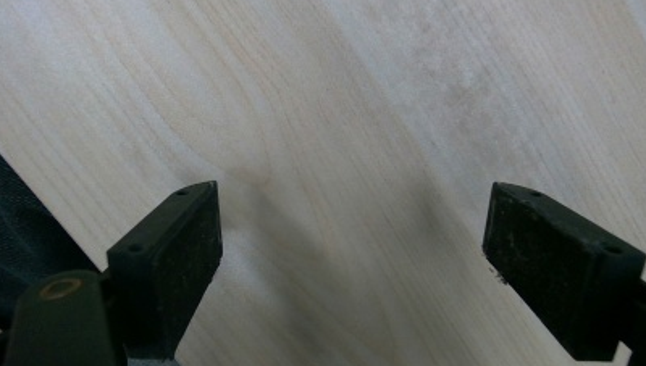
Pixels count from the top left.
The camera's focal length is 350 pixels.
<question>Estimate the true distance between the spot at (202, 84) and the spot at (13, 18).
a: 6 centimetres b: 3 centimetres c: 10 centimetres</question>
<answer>a</answer>
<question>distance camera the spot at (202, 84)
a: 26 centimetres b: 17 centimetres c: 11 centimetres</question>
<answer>c</answer>
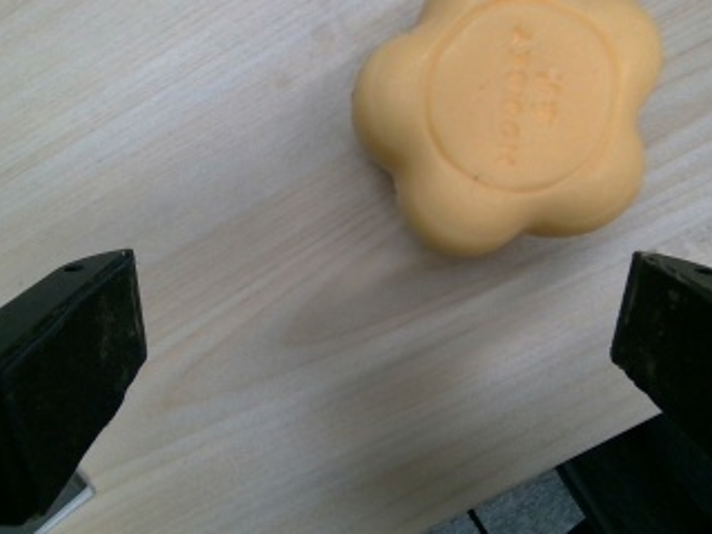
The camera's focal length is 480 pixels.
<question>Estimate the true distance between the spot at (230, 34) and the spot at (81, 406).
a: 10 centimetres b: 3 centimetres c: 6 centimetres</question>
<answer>a</answer>
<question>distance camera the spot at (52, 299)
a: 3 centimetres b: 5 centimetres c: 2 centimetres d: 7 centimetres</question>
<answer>d</answer>
